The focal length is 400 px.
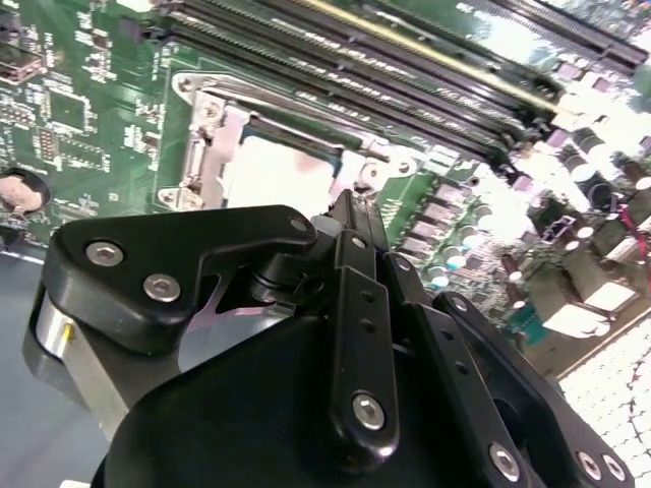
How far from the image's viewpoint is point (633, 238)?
172mm

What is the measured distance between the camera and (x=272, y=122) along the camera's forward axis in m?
0.160

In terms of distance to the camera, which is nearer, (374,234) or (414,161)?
(374,234)

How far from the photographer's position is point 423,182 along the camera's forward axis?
177 mm

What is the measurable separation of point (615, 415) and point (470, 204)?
0.358 feet

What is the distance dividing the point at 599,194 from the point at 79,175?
0.229m

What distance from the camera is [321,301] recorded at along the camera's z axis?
9.7cm

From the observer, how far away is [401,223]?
192mm

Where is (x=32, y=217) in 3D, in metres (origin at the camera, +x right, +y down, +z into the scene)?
(-0.150, -0.012, 0.204)

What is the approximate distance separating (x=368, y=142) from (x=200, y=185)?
2.98 inches

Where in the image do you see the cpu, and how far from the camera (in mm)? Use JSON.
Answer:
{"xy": [278, 171], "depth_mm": 170}

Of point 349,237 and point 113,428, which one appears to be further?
point 349,237

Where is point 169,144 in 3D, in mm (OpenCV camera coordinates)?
(-67, -41, 173)

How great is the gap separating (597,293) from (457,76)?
4.51 inches

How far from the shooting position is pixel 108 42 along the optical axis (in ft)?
0.485

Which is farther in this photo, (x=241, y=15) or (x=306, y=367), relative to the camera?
(x=241, y=15)

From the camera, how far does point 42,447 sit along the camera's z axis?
0.157 meters

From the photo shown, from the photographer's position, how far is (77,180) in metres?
0.188
